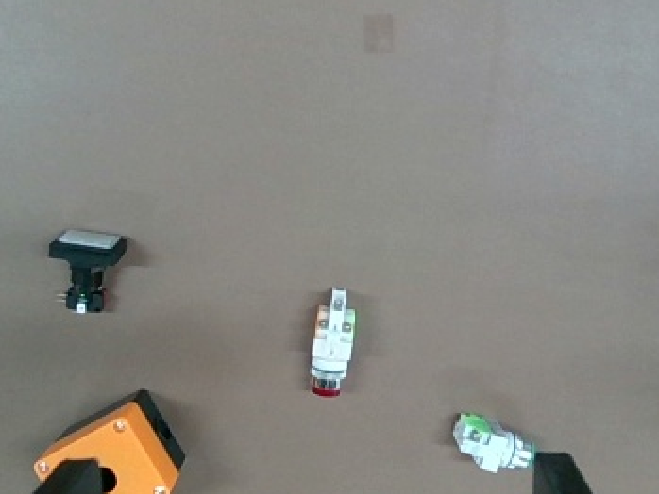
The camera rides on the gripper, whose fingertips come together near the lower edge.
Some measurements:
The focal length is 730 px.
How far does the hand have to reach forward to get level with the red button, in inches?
15.5

